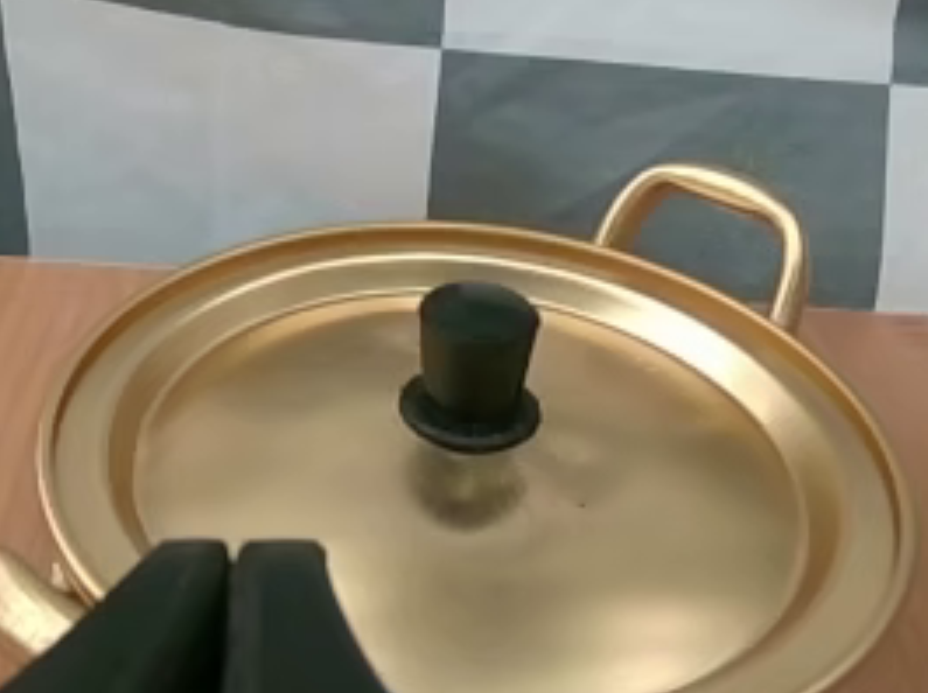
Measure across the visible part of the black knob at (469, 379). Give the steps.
True span ≈ 3.2 cm
Endpoints: (469, 285), (469, 453)
Apparent span = 453 - 285 = 168 px
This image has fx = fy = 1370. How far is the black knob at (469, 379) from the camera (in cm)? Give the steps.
Depth = focal length × true span / apparent span = 1370 × 3.2 / 168 = 26.1 cm
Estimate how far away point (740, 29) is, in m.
0.456
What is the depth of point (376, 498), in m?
0.250
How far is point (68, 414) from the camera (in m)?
0.272
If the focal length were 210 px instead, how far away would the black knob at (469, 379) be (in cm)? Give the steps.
Depth = focal length × true span / apparent span = 210 × 3.2 / 168 = 4.0 cm
